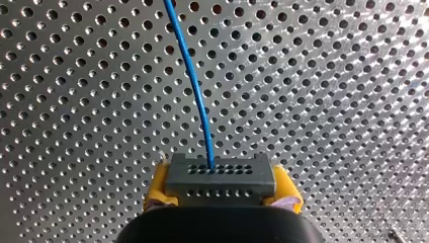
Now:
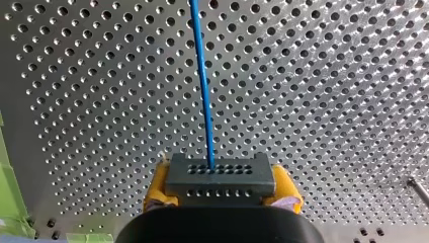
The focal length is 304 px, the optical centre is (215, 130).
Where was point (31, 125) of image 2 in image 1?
[3, 187]
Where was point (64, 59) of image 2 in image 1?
[38, 123]
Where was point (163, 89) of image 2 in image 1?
[140, 150]
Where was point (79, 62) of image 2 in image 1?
[54, 126]
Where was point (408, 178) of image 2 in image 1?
[389, 231]
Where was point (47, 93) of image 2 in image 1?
[20, 156]
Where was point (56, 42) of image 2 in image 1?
[31, 107]
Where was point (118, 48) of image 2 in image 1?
[95, 112]
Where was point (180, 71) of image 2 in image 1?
[157, 133]
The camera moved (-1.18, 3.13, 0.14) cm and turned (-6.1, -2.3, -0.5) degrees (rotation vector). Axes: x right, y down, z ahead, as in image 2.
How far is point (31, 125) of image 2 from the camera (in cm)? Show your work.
In image 1: (3, 187)
Lens distortion: small
Corrected for the turn = (3, 187) rotated by (6.1, 2.3, 0.5) degrees = (23, 151)
Disparity in y = 151 − 125 = 26 px
Pixels from centre = 151 − 130 = 21 px
Depth = (focal length × move down − pixels from centre × move ahead) / disparity = (304 × 3.13 − 21 × 0.14) / 26 = (951.52 − 2.94) / 26 = 948.58 / 26 = 36.5 cm
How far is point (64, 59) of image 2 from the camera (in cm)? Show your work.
In image 1: (38, 123)
Lens distortion: small
Corrected for the turn = (38, 123) rotated by (6.1, 2.3, 0.5) degrees = (53, 89)
Disparity in y = 89 − 59 = 30 px
Pixels from centre = 89 − 130 = -41 px
Depth = (focal length × move down − pixels from centre × move ahead) / disparity = (304 × 3.13 − (-41) × 0.14) / 30 = (951.52 − (-5.74)) / 30 = 957.26 / 30 = 31.9 cm
